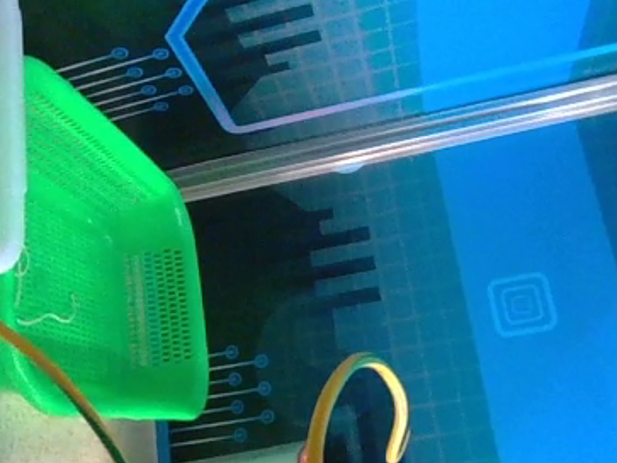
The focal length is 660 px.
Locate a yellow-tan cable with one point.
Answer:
(396, 399)

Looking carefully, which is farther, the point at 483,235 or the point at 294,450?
the point at 483,235

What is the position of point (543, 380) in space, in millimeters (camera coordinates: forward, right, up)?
(797, 286, -181)

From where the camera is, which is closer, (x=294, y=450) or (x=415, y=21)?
(x=294, y=450)

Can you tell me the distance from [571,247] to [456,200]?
0.522 ft

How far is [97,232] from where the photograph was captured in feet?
2.428

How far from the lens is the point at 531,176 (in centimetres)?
88.4

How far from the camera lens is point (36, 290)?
0.599 m

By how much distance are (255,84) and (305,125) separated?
12.0cm

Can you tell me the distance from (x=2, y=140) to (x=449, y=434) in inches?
23.95

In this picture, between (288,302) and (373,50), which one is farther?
(288,302)

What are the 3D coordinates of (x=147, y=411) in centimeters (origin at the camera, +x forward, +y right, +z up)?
(56.6, -14.0, -15.6)

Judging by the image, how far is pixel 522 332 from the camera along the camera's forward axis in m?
0.821

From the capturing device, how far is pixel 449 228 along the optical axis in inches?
34.83

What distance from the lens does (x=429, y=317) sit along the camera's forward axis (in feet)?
2.797

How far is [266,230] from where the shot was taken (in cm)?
94.0

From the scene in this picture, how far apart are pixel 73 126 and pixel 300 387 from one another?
0.447 metres

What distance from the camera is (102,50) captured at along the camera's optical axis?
2.311 feet
